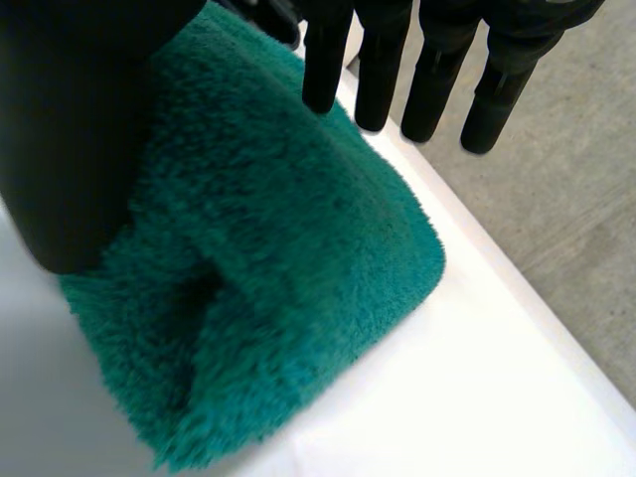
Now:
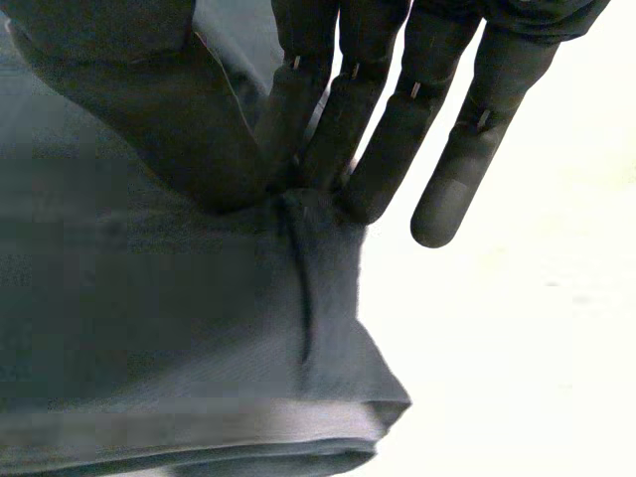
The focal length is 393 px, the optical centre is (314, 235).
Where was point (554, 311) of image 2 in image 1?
out of view
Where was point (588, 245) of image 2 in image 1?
out of view
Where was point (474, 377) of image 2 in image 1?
[582, 363]
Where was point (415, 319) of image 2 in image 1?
[509, 295]
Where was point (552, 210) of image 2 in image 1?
out of view
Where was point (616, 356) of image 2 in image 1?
out of view
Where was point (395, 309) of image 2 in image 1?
[486, 280]
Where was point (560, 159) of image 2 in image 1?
out of view
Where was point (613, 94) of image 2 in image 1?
out of view
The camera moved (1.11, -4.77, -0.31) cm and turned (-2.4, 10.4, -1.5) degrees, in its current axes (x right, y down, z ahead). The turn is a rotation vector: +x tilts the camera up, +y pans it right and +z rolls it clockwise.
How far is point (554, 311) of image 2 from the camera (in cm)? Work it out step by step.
Same point in image 1: out of view, so can't triangulate
Depth ≈ 53.7 cm
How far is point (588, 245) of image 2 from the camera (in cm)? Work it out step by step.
Same point in image 1: out of view, so can't triangulate
Depth ≈ 52.6 cm
